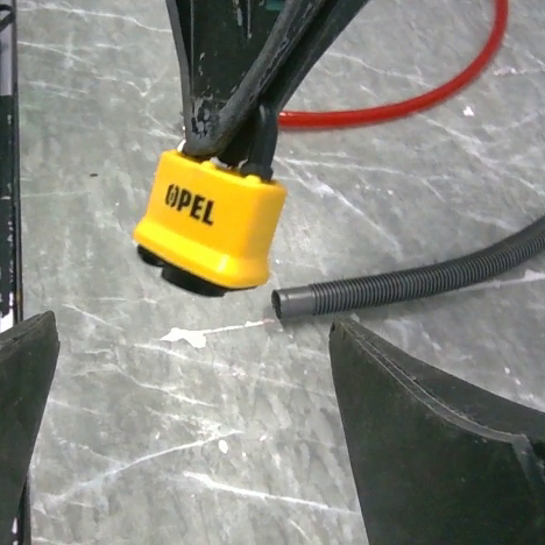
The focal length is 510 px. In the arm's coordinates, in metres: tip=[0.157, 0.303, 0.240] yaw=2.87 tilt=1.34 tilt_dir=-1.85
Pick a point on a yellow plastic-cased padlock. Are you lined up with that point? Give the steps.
Yellow plastic-cased padlock: pixel (206, 227)
Going straight down, the gripper lands at: (189, 436)
Gap right in the picture: about 0.004 m
Gap up in the picture: about 0.032 m
Picture right, in the arm's axes = (cos(yaw), sin(yaw)) = (cos(2.87), sin(2.87)) = (-0.963, 0.268)
Picture up, in the arm's axes = (-sin(yaw), cos(yaw)) = (-0.268, -0.963)
Move = gap right * picture right + gap up * picture up = 0.004 * (-0.963, 0.268) + 0.032 * (-0.268, -0.963) = (-0.012, -0.030) m
New position = tip + move = (0.157, 0.303) + (-0.012, -0.030) = (0.145, 0.273) m
Length of the move = sqrt((-0.012)^2 + (-0.030)^2) = 0.032 m
Lined up (within 0.02 m)? 0.032 >= 0.02, so no
